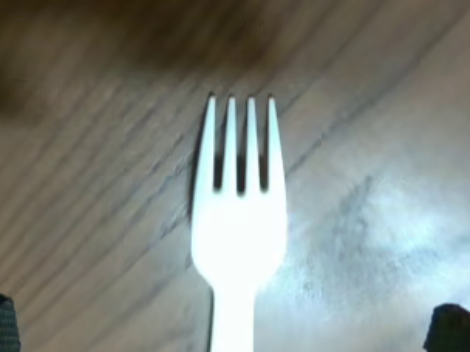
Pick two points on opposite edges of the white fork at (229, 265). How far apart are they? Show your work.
True span ≈ 2.4 cm
Edge pixels: (195, 265), (277, 265)
Apparent span = 277 − 195 = 82 px
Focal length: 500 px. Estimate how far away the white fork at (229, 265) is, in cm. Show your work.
Distance from the camera = focal length × true span / apparent span = 500 × 2.4 / 82 = 14.6 cm
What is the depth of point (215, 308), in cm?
15.7
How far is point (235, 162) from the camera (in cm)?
13.8
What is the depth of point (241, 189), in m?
0.140
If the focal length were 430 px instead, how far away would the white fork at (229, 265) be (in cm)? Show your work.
Distance from the camera = focal length × true span / apparent span = 430 × 2.4 / 82 = 12.6 cm
